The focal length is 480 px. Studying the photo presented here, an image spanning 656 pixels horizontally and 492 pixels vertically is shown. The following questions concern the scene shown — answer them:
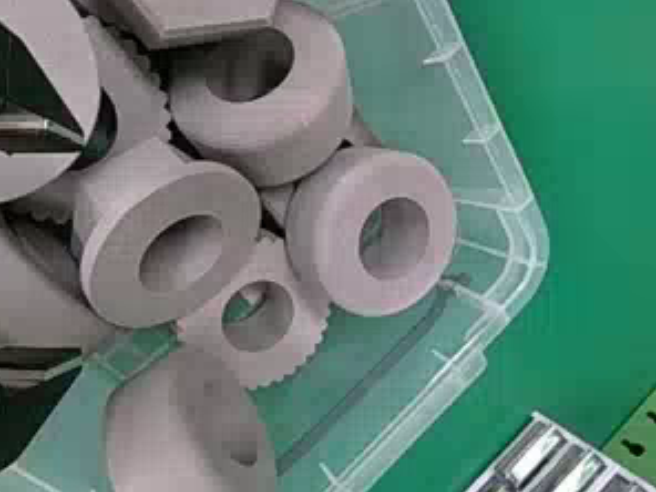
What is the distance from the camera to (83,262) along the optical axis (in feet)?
0.663

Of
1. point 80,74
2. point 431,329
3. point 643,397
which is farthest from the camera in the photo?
point 643,397

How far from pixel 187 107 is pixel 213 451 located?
0.172 metres

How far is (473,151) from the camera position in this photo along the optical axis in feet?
0.844

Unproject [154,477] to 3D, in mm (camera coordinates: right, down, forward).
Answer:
(-77, 103, 205)

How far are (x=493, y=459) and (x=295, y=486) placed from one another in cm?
35.6

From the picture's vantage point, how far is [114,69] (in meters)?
0.230

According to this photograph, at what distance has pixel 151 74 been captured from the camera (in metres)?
0.244

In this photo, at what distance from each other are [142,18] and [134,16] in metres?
0.013

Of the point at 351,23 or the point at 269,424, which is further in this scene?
the point at 269,424

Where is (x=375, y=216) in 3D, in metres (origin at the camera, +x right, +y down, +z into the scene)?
(0.031, -0.020, 0.325)

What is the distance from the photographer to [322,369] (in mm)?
332

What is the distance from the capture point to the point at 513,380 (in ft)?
1.749

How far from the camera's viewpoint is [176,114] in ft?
0.808

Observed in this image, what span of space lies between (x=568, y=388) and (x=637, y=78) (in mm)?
345

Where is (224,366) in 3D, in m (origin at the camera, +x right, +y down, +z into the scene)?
(-0.064, 0.075, 0.293)

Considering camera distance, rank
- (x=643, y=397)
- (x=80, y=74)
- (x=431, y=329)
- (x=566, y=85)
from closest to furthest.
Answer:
(x=80, y=74), (x=431, y=329), (x=566, y=85), (x=643, y=397)

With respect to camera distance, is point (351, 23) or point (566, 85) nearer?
point (351, 23)

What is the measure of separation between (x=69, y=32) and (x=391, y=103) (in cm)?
16.9

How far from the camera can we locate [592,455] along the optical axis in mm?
490

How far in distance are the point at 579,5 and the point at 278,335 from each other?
39.7 centimetres

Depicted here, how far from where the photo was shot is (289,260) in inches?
12.05

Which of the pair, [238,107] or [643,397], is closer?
[238,107]
